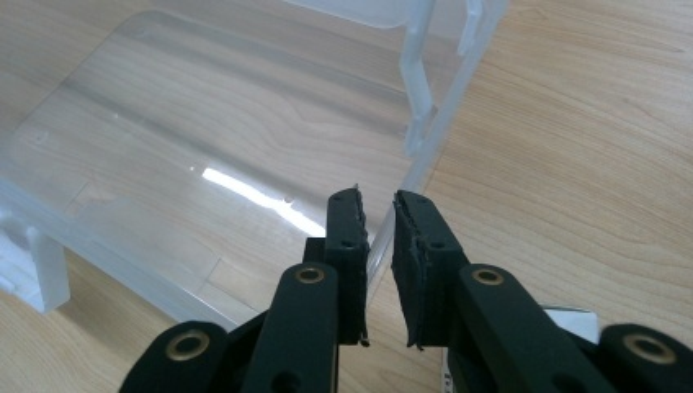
Input: Depth check: is the spot at (244, 161) in front of the spot at (61, 79) from the camera's point of view?
(A) Yes
(B) No
Output: (A)
Input: Find the distance between the spot at (244, 161) and the spot at (670, 197).
(A) 0.418 metres
(B) 1.033 metres
(C) 0.266 metres
(D) 0.657 metres
Output: (C)
Input: How far into the scene is the spot at (440, 275), counting from the camera?
(A) 0.155 metres
(B) 0.077 metres
Output: (B)
Input: What's the camera depth reading for the spot at (226, 223)?
(A) 0.113 metres
(B) 0.459 metres
(C) 0.228 metres
(D) 0.923 metres
Output: (C)
